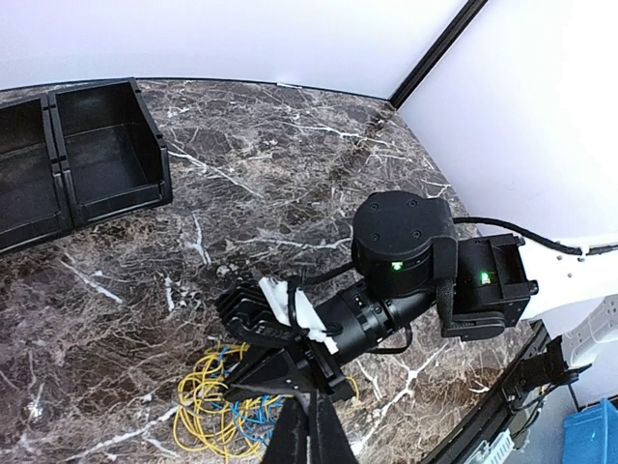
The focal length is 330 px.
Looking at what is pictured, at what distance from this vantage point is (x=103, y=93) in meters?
0.349

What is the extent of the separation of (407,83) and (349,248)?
2.060 ft

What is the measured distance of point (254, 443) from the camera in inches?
11.34

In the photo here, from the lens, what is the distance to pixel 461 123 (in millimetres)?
770

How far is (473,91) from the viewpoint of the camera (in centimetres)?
72.1

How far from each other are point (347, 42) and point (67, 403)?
2.599 ft

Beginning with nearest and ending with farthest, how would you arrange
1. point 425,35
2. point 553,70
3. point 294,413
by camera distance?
point 294,413, point 553,70, point 425,35

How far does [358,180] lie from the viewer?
587 mm

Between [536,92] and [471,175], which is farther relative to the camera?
[471,175]

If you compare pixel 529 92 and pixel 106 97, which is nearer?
pixel 106 97

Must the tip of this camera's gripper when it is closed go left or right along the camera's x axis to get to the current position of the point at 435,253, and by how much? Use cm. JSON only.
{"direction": "right", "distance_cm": 8.5}

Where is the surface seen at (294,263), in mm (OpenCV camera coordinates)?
(-9, 39, 430)

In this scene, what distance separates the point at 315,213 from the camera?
49.5 centimetres

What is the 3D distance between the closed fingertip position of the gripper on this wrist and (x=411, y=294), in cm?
15.8

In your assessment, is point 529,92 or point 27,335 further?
point 529,92

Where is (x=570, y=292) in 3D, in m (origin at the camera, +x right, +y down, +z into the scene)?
(0.224, 0.049, 0.210)

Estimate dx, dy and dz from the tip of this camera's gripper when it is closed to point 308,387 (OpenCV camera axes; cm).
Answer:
(0.4, 7.1, 15.7)

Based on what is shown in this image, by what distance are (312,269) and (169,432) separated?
268 millimetres

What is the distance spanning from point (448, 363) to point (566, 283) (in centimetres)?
28.9

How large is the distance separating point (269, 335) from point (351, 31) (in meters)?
0.674

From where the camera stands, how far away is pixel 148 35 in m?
0.447

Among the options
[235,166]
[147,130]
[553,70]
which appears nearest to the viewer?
[147,130]

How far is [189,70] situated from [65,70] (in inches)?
9.27

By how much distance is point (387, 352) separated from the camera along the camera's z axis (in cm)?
39.3

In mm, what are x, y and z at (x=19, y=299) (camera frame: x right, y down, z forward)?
(-289, 68, 250)

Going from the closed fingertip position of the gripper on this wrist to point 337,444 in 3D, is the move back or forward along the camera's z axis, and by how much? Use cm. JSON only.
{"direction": "back", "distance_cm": 2.7}

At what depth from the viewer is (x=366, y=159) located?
0.634 metres
